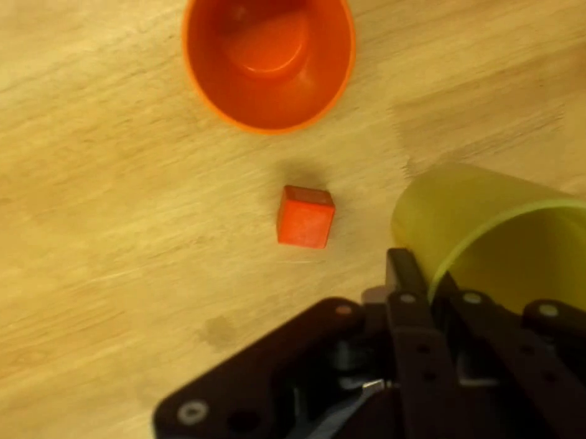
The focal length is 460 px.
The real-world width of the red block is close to 1.6 inches.
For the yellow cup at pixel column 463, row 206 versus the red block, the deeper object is the red block.
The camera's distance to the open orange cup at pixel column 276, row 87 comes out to 11.2 inches.
